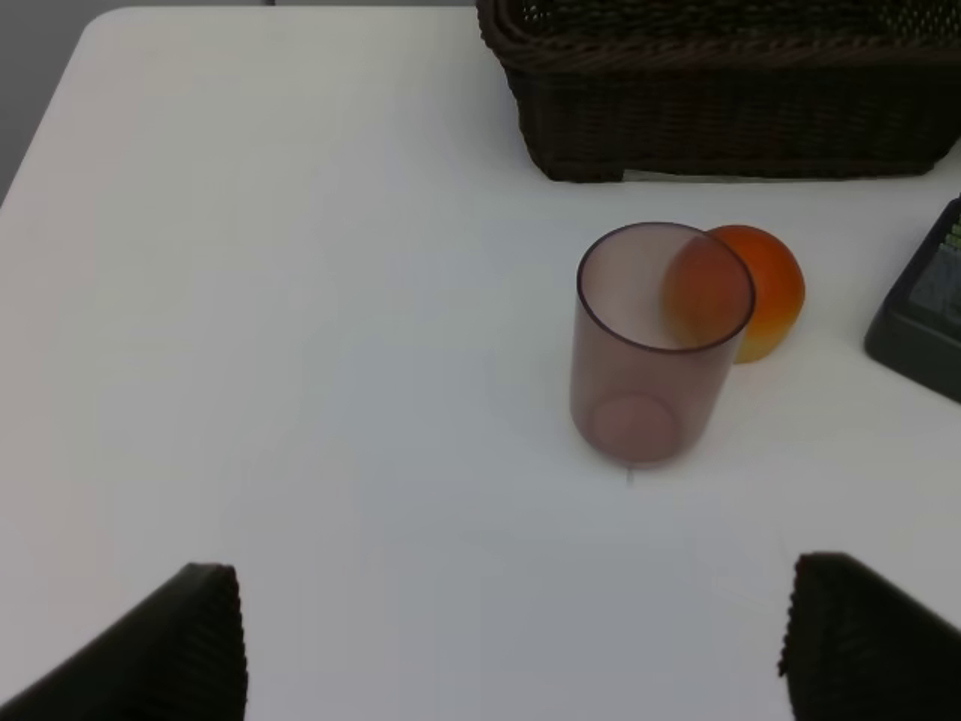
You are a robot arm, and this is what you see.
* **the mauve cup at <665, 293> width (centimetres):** 6.5
